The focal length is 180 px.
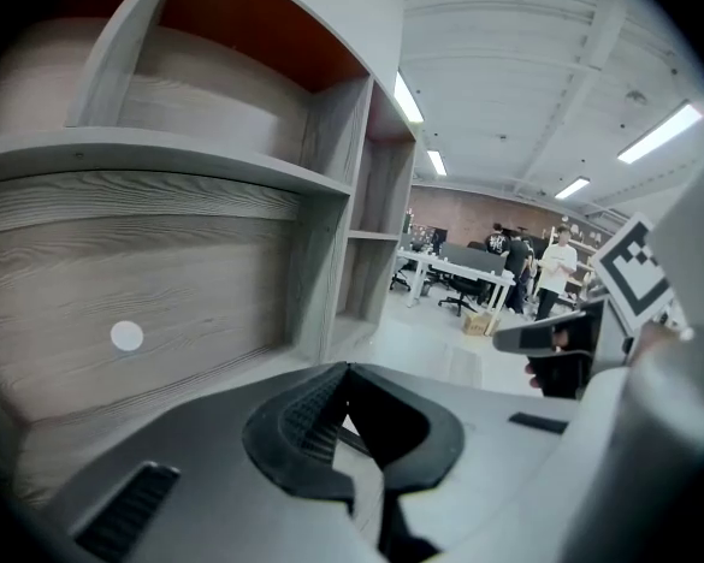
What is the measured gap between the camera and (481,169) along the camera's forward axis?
10.419ft

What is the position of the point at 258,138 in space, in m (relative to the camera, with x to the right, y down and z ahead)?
(-0.148, -0.227, 0.220)

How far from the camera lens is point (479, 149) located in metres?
2.507

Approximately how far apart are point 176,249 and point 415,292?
2.789m

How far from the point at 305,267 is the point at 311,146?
0.229 meters

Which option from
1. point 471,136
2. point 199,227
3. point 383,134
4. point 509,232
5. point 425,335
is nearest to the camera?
point 199,227

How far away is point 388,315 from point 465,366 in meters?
1.854

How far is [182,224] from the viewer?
0.181 m

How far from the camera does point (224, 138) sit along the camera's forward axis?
181mm

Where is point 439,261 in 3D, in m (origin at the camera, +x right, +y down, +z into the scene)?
(1.134, -0.249, 2.217)

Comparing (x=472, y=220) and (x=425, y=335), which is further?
(x=472, y=220)

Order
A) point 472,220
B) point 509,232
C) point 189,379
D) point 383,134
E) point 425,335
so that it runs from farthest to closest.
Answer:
point 472,220
point 509,232
point 425,335
point 383,134
point 189,379

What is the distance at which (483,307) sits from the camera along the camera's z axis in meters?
2.912

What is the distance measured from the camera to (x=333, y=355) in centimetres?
39.5

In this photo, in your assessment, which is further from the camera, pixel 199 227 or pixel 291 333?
pixel 291 333

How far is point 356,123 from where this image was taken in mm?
224

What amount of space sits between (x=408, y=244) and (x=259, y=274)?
97.33 inches

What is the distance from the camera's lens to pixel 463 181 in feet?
12.900

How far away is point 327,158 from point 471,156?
4.265m

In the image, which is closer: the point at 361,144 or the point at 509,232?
the point at 361,144

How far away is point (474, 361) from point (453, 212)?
5.042 m

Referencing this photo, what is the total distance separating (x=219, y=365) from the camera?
288 mm

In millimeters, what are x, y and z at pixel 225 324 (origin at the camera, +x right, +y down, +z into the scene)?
(-227, 80, 283)
